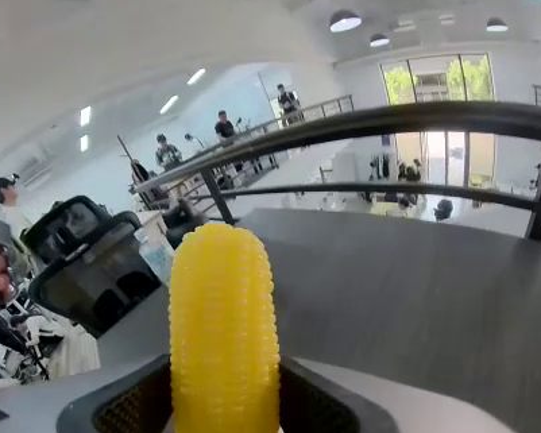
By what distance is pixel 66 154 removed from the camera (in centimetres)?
417.6

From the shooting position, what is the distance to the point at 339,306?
38.0cm

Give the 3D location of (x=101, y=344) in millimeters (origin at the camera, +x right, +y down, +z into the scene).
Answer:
(-533, 394, 425)

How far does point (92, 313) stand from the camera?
2.112 ft

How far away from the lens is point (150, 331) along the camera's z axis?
0.442 metres

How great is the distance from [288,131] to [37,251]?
1032 mm

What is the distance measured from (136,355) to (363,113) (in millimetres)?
915

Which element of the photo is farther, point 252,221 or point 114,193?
point 114,193

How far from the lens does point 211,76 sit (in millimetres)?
5476

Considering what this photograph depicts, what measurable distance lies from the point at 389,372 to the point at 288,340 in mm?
183

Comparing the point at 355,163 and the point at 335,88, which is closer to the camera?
the point at 335,88

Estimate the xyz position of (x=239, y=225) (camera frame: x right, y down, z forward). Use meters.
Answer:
(-0.128, 0.037, 0.852)

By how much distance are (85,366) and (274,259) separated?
2597mm

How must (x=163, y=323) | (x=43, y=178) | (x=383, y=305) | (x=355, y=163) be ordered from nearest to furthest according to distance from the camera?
(x=383, y=305) → (x=163, y=323) → (x=43, y=178) → (x=355, y=163)

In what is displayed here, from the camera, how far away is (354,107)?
6089 millimetres

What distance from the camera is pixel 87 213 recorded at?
593mm

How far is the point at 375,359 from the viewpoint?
0.876ft

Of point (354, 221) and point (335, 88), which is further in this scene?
point (335, 88)

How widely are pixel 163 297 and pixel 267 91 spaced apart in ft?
19.518

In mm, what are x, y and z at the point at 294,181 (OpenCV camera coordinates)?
(498, -718, 4316)

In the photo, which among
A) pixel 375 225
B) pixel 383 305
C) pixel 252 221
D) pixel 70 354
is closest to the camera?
pixel 383 305

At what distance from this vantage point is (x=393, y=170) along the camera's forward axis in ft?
21.939

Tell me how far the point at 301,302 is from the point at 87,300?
906 mm
